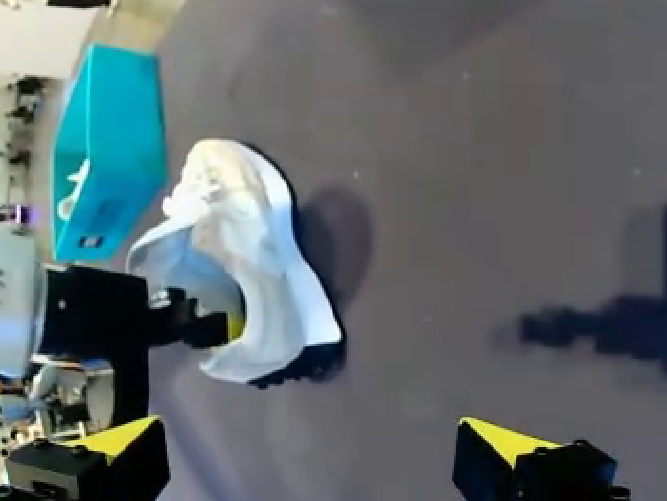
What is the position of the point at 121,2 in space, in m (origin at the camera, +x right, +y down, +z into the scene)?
(-2.440, -3.001, 3.643)

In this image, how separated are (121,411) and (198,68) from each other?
51.9 centimetres

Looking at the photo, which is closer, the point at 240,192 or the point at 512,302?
the point at 512,302

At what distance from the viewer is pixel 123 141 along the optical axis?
574 millimetres

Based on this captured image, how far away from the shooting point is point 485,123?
0.275 meters

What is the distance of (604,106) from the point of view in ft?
0.702

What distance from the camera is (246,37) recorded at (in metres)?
0.477

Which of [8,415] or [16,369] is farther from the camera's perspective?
[8,415]

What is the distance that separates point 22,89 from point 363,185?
858.2 cm

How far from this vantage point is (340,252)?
1.213ft

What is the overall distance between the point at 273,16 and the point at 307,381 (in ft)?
1.420

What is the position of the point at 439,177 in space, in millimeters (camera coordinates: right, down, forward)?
(83, -57, 303)

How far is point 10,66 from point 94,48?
260.31 inches

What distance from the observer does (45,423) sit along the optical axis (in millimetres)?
3577

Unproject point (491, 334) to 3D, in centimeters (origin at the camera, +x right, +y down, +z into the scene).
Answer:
(11.6, 6.0, 27.3)

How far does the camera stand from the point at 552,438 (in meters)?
0.234

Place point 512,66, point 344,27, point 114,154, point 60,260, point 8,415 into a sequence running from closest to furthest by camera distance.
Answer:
point 512,66
point 344,27
point 114,154
point 60,260
point 8,415

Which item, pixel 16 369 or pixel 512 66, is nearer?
pixel 16 369

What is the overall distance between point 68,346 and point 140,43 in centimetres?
374.0

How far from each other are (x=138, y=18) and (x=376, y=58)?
13.025ft

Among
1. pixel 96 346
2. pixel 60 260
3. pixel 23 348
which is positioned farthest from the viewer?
pixel 60 260

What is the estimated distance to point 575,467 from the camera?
2.45 inches

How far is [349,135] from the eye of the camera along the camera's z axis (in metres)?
0.363
